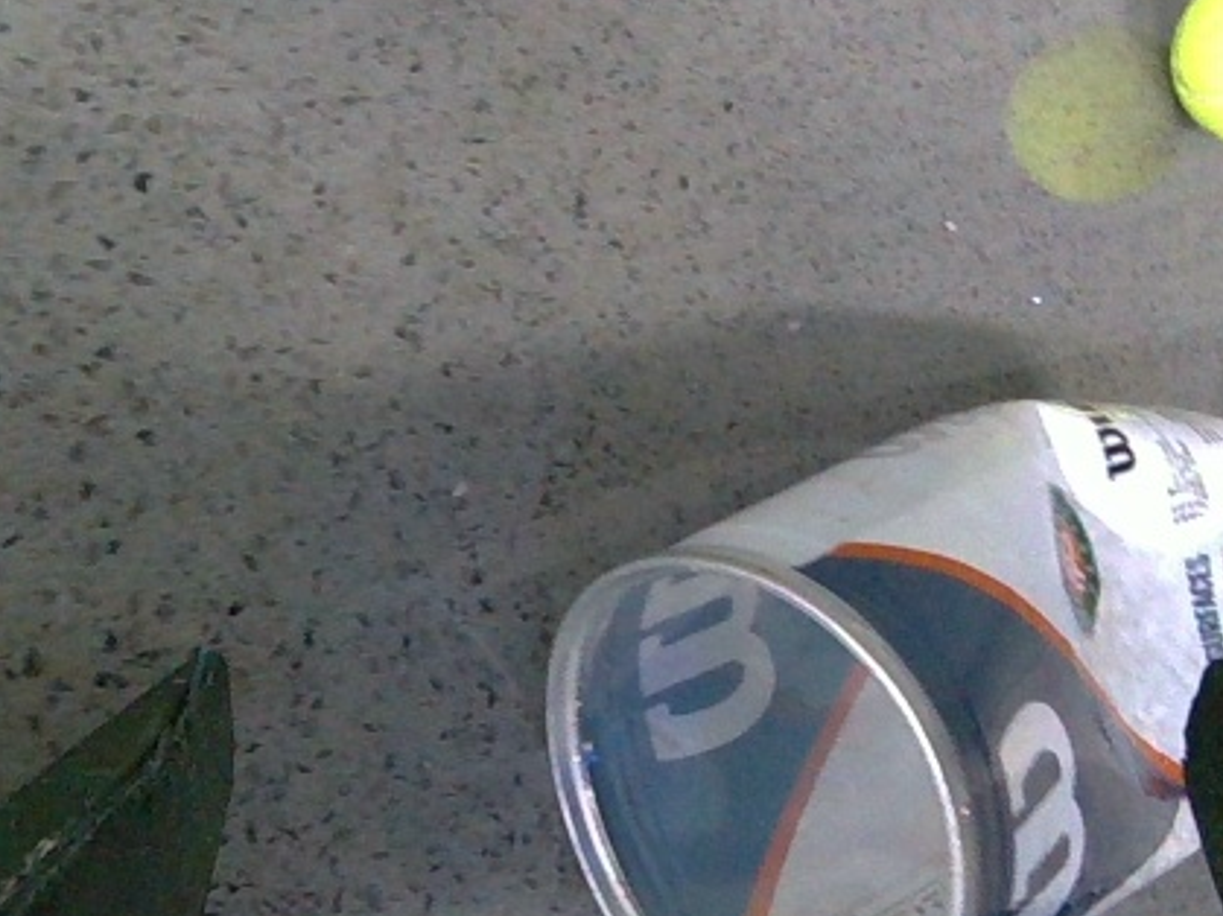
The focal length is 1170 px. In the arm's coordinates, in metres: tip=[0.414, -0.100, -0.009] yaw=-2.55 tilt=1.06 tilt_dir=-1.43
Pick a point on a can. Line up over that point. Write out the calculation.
Can: pixel (979, 797)
Going straight down, the gripper lands at: (285, 778)
Error right in the image ≈ 0.059 m
Error up in the image ≈ -0.002 m
Image right, in the arm's axes = (cos(yaw), sin(yaw)) = (cos(-2.55), sin(-2.55)) = (-0.830, -0.558)
Image up, in the arm's axes = (-sin(yaw), cos(yaw)) = (0.558, -0.830)
Move = error right × image right + error up × image up = 0.059 × (-0.830, -0.558) + (-0.002) × (0.558, -0.830) = (-0.050, -0.031) m
Target = tip + move = (0.414, -0.100) + (-0.050, -0.031) = (0.364, -0.131) m
Distance to move = √((-0.050)² + (-0.031)²) = 0.059 m
Lined up before moving (within 0.02 m)? 0.059 ≥ 0.02, so no
